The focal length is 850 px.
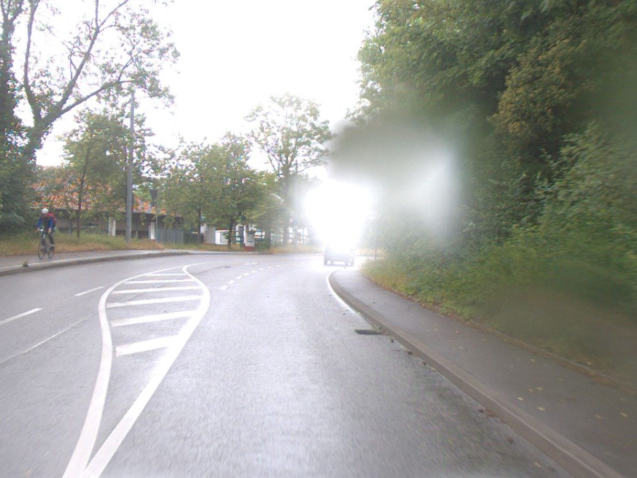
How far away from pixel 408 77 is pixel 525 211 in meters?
5.05

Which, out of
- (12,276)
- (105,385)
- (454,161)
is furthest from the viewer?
(12,276)

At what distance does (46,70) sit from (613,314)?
39.4 metres

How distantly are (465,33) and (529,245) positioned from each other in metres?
5.86

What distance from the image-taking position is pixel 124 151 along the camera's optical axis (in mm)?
44464

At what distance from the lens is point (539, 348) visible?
10.7 m

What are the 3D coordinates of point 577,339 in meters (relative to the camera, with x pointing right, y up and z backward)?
(3.17, -1.16, -10.46)

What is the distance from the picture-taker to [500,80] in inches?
660

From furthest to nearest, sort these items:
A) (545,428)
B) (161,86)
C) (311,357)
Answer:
1. (161,86)
2. (311,357)
3. (545,428)

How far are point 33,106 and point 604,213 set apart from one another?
111 ft

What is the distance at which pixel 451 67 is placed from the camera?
57.9 ft

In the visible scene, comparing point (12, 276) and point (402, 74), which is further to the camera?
point (12, 276)

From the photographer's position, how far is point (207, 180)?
63.9 metres

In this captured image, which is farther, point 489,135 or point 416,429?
point 489,135

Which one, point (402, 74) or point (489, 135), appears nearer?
point (489, 135)

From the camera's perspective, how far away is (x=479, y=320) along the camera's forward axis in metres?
14.0

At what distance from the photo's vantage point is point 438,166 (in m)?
18.2

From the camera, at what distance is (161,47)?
45636mm

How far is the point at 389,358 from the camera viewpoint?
1073 cm

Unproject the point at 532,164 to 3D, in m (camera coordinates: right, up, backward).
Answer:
(4.17, 1.38, -16.55)

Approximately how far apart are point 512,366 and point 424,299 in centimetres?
862

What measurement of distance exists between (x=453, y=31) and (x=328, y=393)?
10625mm

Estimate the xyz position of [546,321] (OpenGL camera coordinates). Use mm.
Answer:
(2880, -999, -10812)
